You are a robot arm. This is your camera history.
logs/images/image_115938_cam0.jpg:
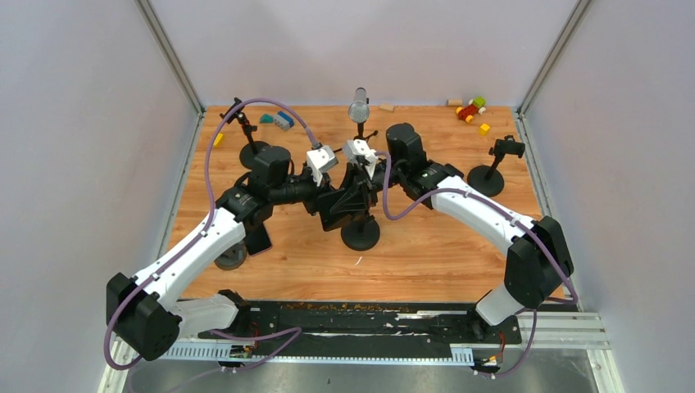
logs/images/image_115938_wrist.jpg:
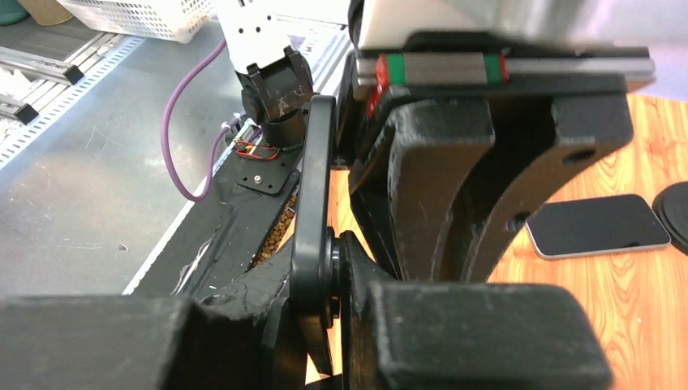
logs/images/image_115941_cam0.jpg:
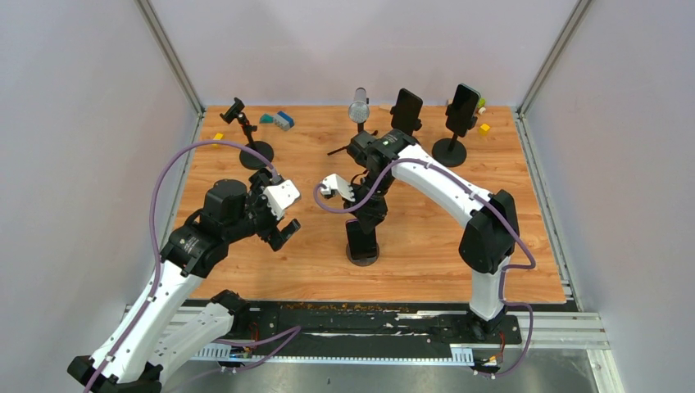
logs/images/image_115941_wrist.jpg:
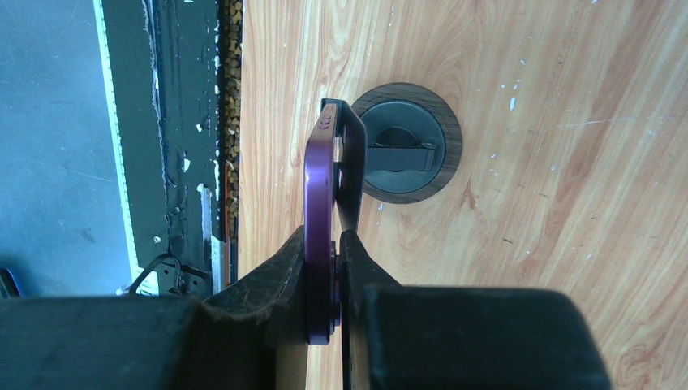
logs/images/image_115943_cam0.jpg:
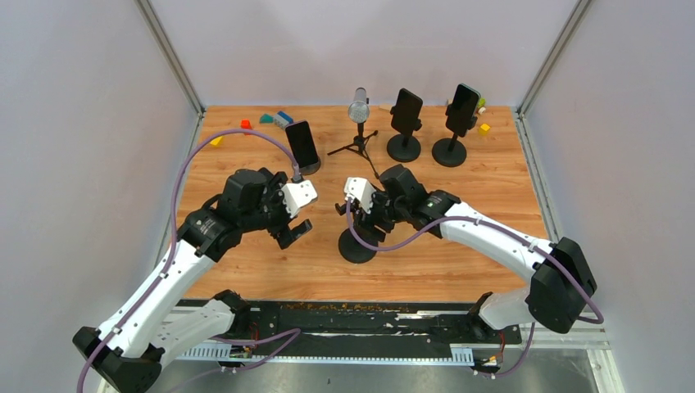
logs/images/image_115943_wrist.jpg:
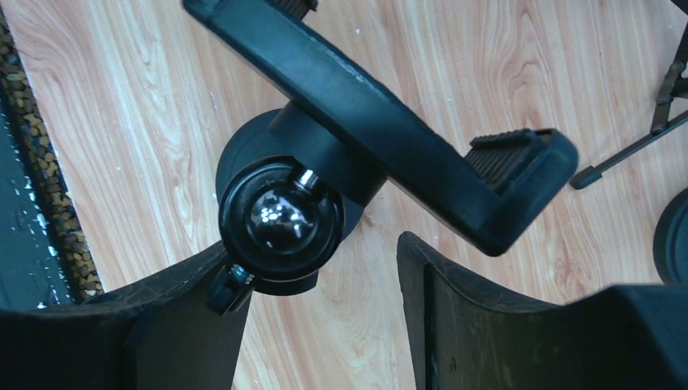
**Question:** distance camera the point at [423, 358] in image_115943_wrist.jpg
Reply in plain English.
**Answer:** In camera coordinates, the point at [423, 358] in image_115943_wrist.jpg has a depth of 100 millimetres.

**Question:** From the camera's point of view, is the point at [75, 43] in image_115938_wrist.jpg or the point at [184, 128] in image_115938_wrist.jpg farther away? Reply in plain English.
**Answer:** Comparing how far the point at [184, 128] in image_115938_wrist.jpg and the point at [75, 43] in image_115938_wrist.jpg are from the camera, the farther is the point at [75, 43] in image_115938_wrist.jpg.

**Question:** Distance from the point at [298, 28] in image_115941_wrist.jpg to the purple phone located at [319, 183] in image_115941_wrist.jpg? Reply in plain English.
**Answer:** As the crow flies, the purple phone located at [319, 183] in image_115941_wrist.jpg to the point at [298, 28] in image_115941_wrist.jpg is 210 millimetres.

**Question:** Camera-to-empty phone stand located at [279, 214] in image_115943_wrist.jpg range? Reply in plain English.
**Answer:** The range from the camera to the empty phone stand located at [279, 214] in image_115943_wrist.jpg is 93 millimetres.

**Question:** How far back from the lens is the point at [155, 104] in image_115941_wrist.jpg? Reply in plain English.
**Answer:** The camera's distance to the point at [155, 104] in image_115941_wrist.jpg comes out to 325 millimetres.

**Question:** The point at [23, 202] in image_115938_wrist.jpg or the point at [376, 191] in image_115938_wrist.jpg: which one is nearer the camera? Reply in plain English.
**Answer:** When the point at [23, 202] in image_115938_wrist.jpg and the point at [376, 191] in image_115938_wrist.jpg are compared by distance to the camera, the closer is the point at [376, 191] in image_115938_wrist.jpg.

